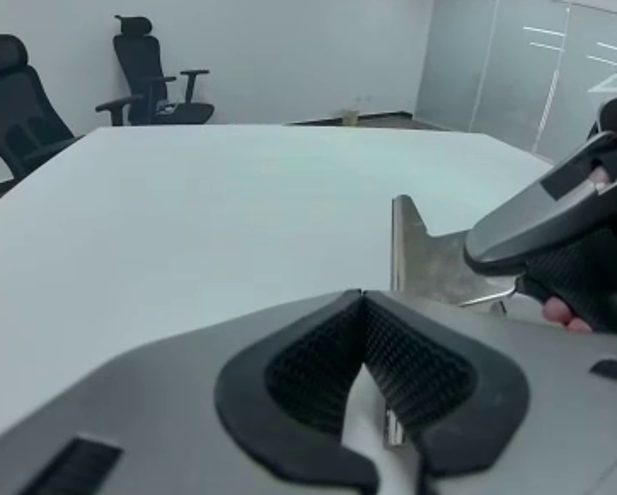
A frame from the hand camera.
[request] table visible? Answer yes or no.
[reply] yes
